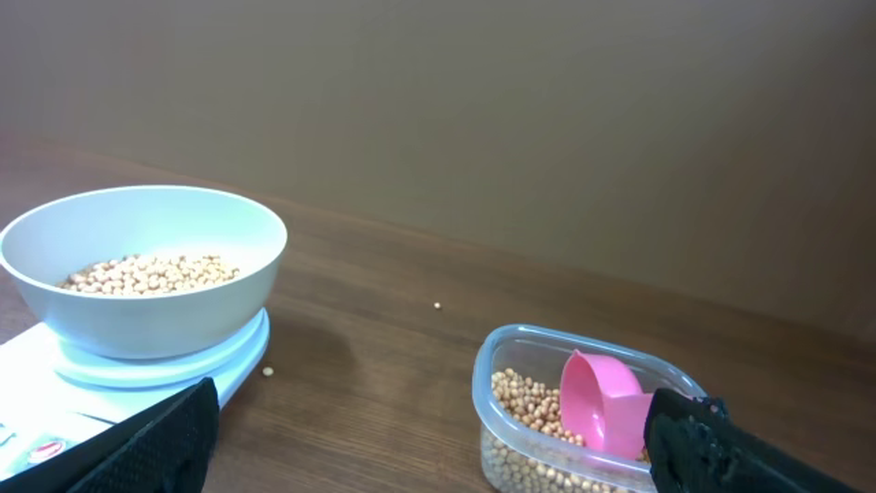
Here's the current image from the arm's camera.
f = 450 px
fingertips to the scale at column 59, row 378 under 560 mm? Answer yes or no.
yes
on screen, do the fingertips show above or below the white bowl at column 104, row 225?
below
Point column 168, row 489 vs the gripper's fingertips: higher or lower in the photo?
lower
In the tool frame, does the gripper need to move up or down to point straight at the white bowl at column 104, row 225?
down
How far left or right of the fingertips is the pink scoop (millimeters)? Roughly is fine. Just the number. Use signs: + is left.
-100
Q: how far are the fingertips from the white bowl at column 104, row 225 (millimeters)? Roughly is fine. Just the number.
358
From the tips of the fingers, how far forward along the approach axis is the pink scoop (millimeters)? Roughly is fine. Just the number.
129
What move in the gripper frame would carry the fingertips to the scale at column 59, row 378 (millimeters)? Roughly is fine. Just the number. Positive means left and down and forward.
[236, 119, 143]
